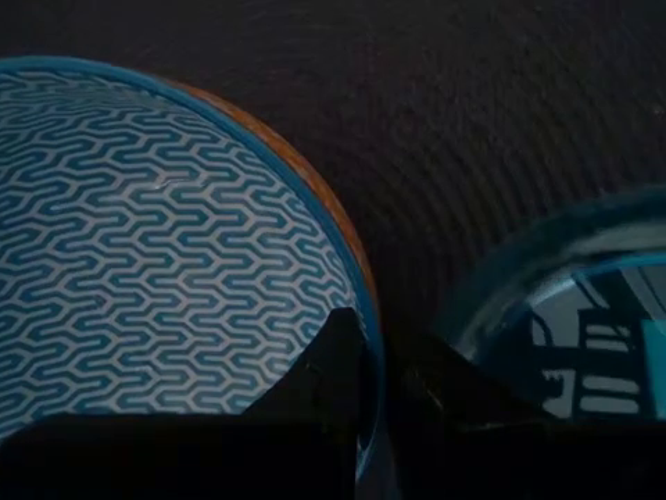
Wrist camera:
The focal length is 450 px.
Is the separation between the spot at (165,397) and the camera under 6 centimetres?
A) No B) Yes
A) No
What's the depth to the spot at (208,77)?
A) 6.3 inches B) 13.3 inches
A) 6.3 inches
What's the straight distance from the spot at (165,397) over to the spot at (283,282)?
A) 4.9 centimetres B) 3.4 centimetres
A) 4.9 centimetres
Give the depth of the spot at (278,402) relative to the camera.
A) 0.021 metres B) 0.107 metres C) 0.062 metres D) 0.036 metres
C) 0.062 metres
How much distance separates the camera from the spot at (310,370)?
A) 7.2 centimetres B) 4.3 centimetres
A) 7.2 centimetres
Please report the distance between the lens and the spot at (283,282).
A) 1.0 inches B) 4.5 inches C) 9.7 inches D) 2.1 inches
B) 4.5 inches
